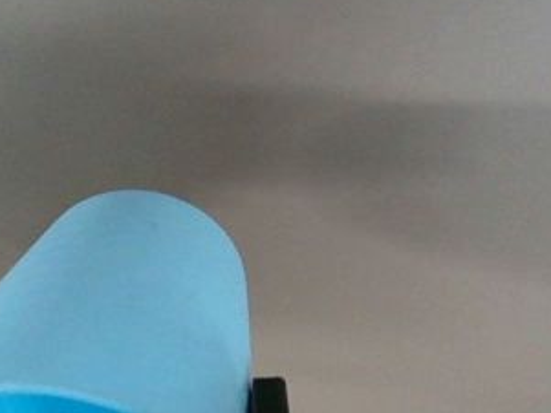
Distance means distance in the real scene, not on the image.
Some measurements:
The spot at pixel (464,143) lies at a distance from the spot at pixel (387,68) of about 1.6 in.
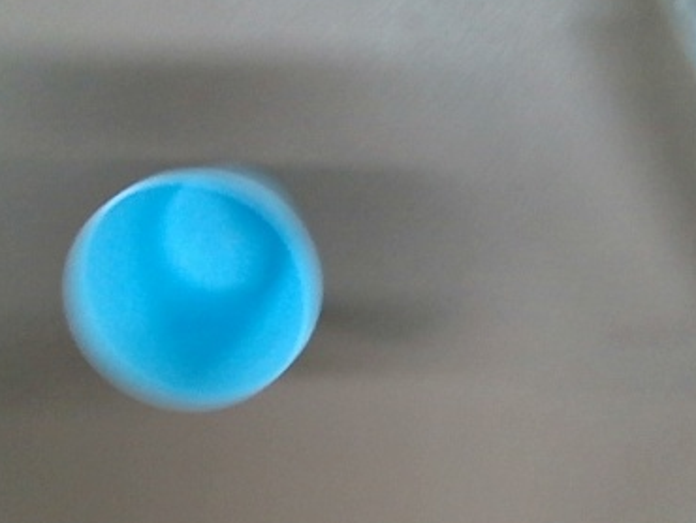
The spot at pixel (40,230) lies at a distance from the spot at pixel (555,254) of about 8.7 in.
